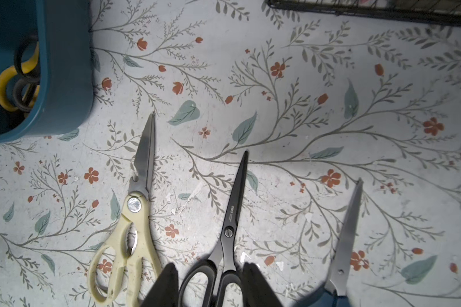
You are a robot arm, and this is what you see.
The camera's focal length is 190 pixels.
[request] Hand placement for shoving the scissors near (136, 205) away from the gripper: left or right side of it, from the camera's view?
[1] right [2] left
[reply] 1
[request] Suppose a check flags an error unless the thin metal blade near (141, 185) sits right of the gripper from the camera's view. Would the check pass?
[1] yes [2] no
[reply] 2
